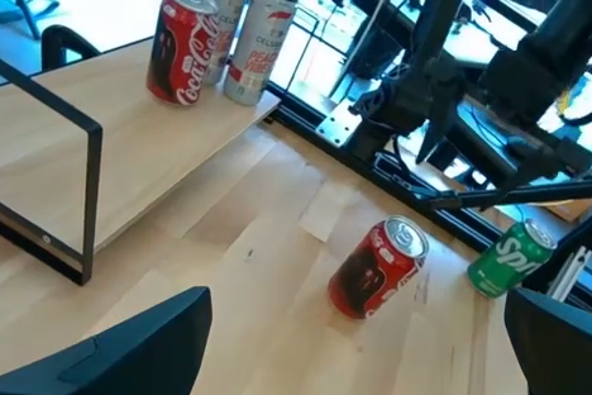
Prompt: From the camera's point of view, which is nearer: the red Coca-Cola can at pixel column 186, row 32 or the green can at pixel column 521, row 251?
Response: The red Coca-Cola can.

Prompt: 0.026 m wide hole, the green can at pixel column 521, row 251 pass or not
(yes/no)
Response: No.

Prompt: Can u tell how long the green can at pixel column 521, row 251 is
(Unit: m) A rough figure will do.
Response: Around 0.13 m.

